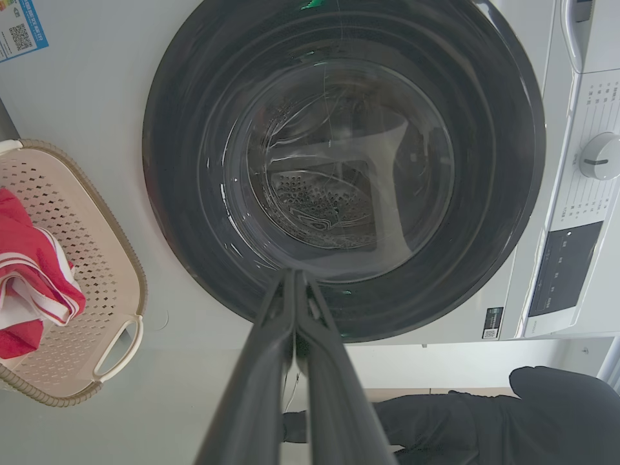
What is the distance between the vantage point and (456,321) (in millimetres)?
475

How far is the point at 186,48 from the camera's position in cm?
32.4

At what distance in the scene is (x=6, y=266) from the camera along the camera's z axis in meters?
0.298

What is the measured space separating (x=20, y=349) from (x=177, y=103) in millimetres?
351

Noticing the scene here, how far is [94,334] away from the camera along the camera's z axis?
423mm

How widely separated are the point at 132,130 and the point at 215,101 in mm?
115

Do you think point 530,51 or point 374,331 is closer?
point 530,51

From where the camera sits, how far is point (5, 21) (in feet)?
1.110

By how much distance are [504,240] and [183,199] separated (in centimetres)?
38.1

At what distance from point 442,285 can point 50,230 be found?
521 millimetres

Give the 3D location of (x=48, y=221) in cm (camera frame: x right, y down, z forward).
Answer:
(-33.7, -1.4, 39.1)

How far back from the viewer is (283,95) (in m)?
0.382

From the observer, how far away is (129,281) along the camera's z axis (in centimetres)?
45.0

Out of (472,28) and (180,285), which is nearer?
(472,28)

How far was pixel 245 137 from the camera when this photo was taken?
397 mm

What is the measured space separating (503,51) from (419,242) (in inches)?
8.58

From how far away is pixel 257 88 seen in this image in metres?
0.366

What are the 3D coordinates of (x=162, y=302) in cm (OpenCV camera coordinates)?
(-23.8, 11.4, 49.7)

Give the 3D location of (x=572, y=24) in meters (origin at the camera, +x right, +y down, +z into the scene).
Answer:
(0.255, -0.202, 0.307)

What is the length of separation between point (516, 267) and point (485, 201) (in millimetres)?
139
